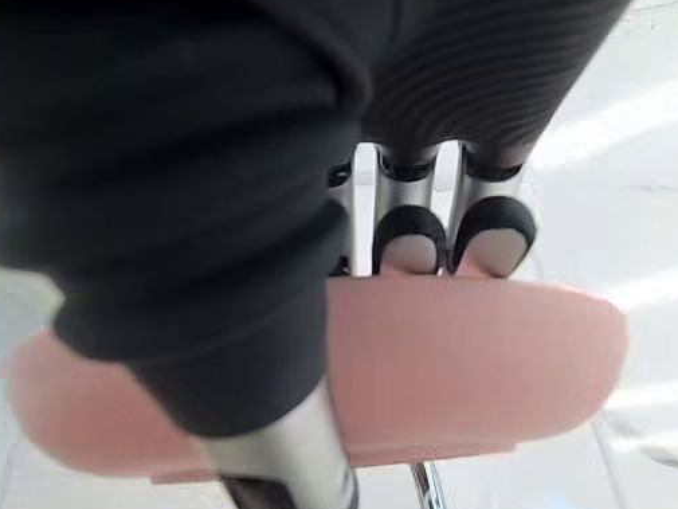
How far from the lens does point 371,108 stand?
3.06 inches

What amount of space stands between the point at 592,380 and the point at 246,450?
0.300 feet

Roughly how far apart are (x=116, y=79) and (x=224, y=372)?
4.1 cm

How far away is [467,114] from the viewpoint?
0.267ft

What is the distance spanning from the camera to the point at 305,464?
0.07 m

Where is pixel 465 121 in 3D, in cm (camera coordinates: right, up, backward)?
(2.5, 2.6, -8.3)

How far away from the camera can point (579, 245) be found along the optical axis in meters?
0.49

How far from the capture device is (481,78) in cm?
7.3

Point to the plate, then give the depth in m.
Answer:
[485,367], 0.101 m

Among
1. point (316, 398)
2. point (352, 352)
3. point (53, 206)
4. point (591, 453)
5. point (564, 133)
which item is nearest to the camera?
point (53, 206)

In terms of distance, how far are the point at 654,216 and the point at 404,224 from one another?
0.49 meters

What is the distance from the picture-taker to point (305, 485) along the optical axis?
0.08 m

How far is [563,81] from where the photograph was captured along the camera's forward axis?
76mm

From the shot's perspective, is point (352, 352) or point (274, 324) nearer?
point (274, 324)

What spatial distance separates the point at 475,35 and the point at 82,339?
0.243 feet

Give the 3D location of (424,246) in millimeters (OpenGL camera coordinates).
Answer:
(25, 2, -118)

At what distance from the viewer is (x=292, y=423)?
7.1 centimetres

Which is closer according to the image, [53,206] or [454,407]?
[53,206]
